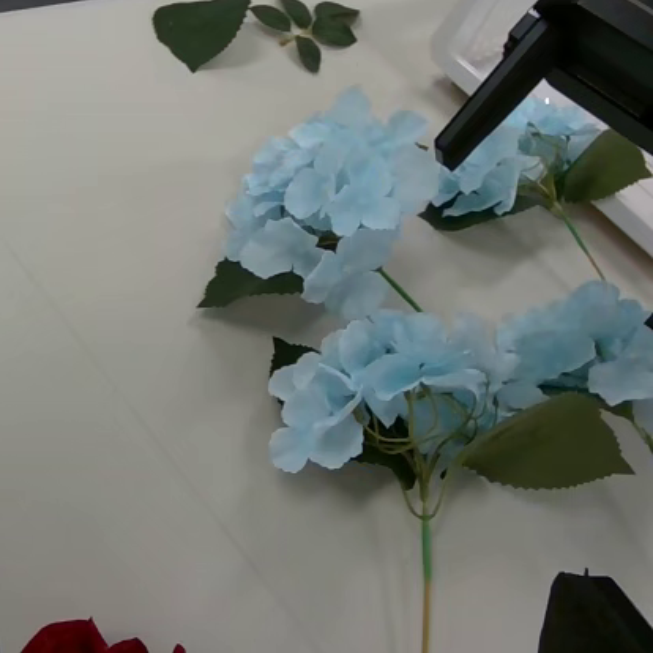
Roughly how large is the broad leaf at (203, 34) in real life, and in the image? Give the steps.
Physical span ≈ 7.0 cm
Edges: (161, 42), (240, 27)
Apparent span = √((240 − 161)² + (42 − 27)²) = 80 px
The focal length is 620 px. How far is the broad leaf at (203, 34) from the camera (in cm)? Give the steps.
Distance = focal length × physical span ÷ apparent span = 620 × 7.0 ÷ 80 = 54.2 cm
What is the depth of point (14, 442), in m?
0.309
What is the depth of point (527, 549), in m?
0.375
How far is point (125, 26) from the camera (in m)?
0.531
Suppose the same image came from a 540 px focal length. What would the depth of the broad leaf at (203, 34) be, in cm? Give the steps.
Distance = focal length × physical span ÷ apparent span = 540 × 7.0 ÷ 80 = 47.2 cm
